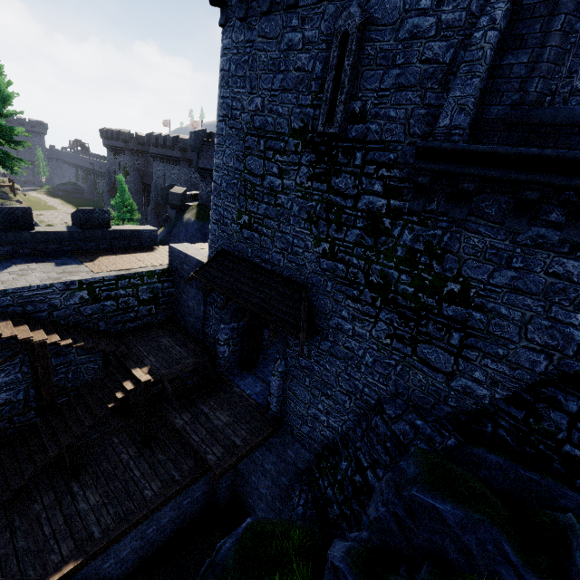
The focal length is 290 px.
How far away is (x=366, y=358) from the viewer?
27.1 feet

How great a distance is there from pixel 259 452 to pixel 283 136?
12.1 metres

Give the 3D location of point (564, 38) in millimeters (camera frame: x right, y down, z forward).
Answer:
(4815, -4417, 5094)

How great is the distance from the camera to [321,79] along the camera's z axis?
763cm

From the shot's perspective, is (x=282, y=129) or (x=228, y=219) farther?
(x=228, y=219)

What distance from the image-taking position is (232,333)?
41.1 ft

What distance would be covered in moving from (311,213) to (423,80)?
3.94m

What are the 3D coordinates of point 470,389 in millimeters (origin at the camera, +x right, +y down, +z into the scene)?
(4155, 2280, 6664)

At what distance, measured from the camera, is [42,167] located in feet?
260

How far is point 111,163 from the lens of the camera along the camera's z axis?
198 feet

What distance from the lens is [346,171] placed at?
25.1 ft

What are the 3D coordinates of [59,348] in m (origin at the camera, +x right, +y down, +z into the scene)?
(-9.13, 2.31, 11.48)

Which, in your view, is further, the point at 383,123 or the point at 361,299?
the point at 361,299

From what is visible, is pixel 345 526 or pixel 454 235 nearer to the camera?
pixel 454 235

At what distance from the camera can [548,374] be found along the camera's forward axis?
569 centimetres

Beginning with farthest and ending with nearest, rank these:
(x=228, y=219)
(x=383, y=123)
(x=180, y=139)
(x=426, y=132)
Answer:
(x=180, y=139), (x=228, y=219), (x=383, y=123), (x=426, y=132)

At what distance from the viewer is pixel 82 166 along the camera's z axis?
258 ft

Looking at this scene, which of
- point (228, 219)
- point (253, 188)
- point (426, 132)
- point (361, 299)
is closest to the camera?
point (426, 132)

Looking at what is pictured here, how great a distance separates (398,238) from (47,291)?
39.4 feet

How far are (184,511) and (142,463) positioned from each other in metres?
3.41

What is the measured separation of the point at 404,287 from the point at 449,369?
2175 mm

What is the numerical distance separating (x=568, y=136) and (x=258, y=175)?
756cm

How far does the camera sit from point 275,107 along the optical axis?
870 cm
